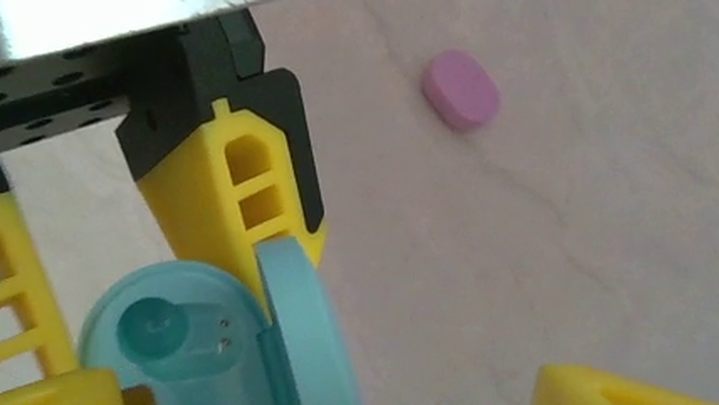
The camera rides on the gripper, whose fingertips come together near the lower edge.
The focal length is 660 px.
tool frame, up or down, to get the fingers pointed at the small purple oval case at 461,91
down
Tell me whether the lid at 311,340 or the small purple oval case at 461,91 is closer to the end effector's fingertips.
the lid
